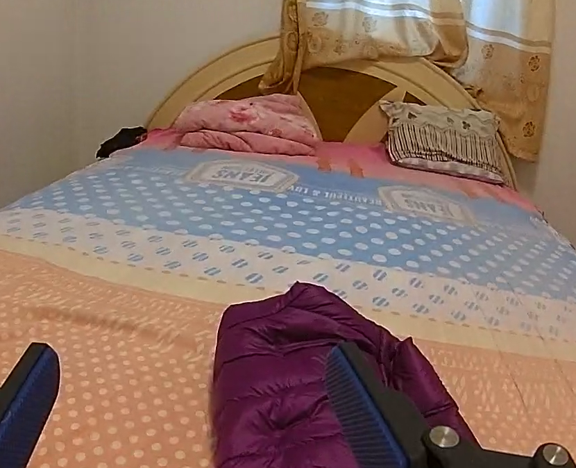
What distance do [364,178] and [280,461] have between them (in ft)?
4.081

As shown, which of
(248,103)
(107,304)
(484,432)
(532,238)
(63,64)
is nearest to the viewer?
(484,432)

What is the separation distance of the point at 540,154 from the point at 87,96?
2.501 meters

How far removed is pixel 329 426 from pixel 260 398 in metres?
0.066

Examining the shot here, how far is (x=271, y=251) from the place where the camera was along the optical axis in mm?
821

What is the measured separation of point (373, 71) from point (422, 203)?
35.85 inches

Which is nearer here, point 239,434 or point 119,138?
point 239,434

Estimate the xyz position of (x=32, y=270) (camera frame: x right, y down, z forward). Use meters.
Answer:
(-0.411, 0.061, 0.606)

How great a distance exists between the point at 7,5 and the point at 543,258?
2.254 m

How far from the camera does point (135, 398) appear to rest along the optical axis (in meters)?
0.418

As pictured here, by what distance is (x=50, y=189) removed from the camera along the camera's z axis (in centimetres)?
104.1

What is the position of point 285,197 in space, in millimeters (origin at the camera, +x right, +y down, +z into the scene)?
(-6, -97, 1154)

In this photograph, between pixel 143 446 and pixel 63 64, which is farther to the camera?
pixel 63 64

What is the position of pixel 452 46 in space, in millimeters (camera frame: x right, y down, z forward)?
(822, -862, 1787)

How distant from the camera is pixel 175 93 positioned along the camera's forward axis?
2.065 meters

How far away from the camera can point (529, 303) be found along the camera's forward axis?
76.3 cm

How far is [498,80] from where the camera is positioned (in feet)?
6.135

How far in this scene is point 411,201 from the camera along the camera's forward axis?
1277mm

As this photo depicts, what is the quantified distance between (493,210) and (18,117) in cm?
207.9

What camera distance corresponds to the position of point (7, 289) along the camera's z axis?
54.6cm

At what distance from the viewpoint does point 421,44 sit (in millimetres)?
1805

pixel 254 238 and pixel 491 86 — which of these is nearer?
pixel 254 238

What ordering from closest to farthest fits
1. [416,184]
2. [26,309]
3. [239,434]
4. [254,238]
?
[239,434], [26,309], [254,238], [416,184]
